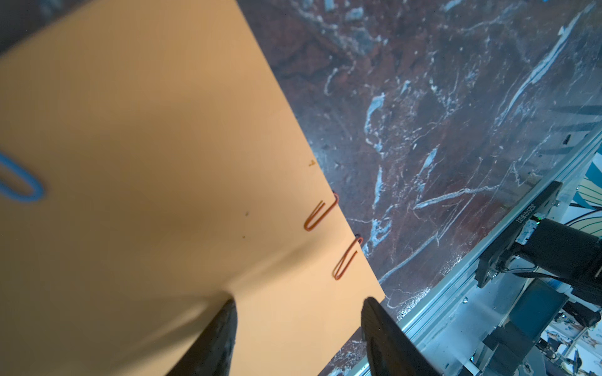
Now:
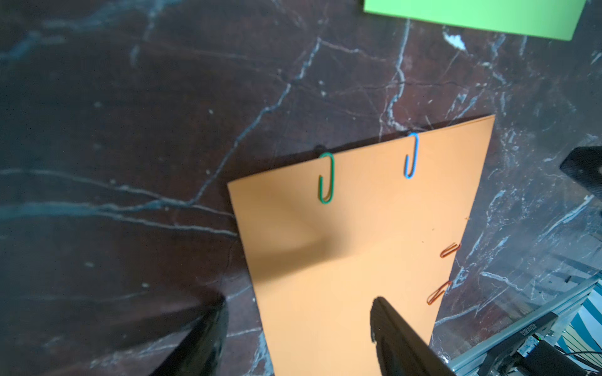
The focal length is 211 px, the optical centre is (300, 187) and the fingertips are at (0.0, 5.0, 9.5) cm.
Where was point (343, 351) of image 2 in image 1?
out of view
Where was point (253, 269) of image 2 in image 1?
out of view
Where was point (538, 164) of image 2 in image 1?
[435, 21]
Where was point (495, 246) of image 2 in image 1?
[420, 169]
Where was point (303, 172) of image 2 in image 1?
out of view
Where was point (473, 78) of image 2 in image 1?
out of view
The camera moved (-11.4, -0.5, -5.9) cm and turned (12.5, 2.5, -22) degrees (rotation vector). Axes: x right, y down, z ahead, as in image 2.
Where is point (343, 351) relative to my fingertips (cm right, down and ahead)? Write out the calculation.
Match in image 1: out of view, so can't triangulate
Estimated depth: about 14.8 cm
Right of the camera: about 3.0 cm
Down from the camera: about 10.8 cm
Offset = (right, down, depth) - fingertips = (3.0, 10.8, 14.8) - (0.0, 5.0, 9.5) = (3.0, 5.8, 5.3) cm
Would closing now pinch that exact spot? no
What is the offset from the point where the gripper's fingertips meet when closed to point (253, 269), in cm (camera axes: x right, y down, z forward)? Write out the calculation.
Match in image 1: out of view, so can't triangulate
Estimated depth: about 9.3 cm
Right of the camera: about -2.1 cm
Down from the camera: about 3.4 cm
Offset = (right, down, depth) - fingertips = (-2.1, 3.4, 9.3) - (0.0, 5.0, 9.5) = (-2.1, -1.6, -0.2) cm
Would closing now pinch that exact spot? maybe
